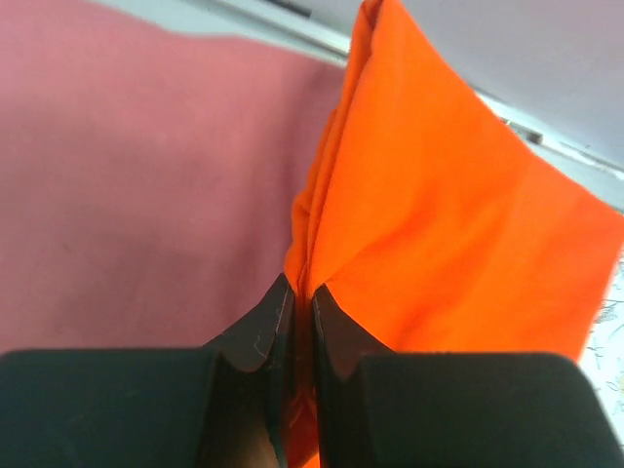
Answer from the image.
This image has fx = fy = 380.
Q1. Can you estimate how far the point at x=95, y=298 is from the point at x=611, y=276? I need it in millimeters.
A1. 283

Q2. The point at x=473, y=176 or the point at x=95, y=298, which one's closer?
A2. point at x=95, y=298

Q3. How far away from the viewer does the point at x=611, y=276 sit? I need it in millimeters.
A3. 228

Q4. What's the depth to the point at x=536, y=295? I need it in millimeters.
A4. 213

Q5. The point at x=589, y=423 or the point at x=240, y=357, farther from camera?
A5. point at x=240, y=357

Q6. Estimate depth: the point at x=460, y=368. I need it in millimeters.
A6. 33

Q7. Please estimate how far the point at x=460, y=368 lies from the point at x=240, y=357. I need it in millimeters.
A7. 48

